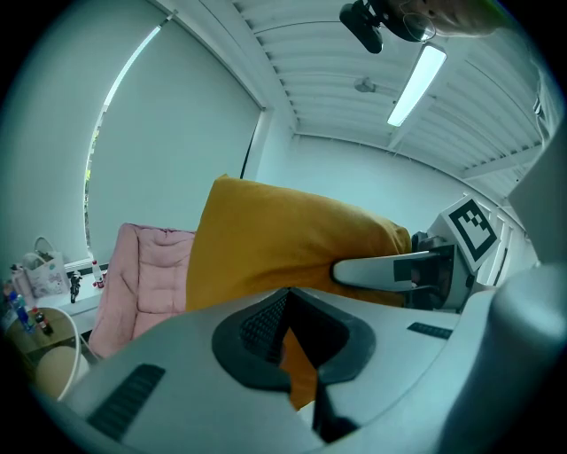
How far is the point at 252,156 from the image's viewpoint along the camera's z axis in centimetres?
180.9

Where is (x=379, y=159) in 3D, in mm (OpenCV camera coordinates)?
(1799, -1273, 2099)

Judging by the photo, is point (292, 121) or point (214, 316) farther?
point (292, 121)

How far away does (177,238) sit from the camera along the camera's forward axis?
710 millimetres

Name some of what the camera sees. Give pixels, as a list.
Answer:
- pink seat (143,275)

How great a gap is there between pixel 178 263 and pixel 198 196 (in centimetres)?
86.8

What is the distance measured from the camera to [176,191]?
1036mm

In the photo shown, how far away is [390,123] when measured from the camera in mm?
1187

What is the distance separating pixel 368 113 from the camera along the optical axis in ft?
5.036

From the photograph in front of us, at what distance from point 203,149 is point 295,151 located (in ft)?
6.314

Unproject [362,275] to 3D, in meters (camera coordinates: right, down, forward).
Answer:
(0.069, 0.045, 0.106)

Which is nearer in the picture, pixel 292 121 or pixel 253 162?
pixel 253 162

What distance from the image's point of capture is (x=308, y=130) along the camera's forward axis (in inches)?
93.14

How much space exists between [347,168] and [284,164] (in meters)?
1.236

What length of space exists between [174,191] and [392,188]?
3.255 meters

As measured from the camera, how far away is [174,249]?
2.246 ft

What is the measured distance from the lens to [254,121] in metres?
1.657
